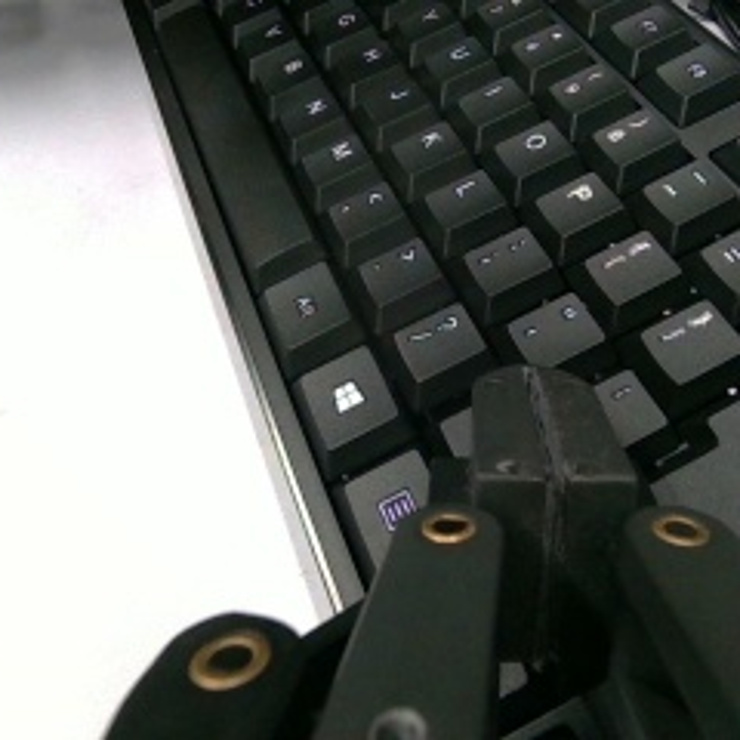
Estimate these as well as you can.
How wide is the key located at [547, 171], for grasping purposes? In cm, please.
That'd be about 1.7 centimeters.
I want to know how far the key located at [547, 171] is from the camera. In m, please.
Around 0.141 meters.
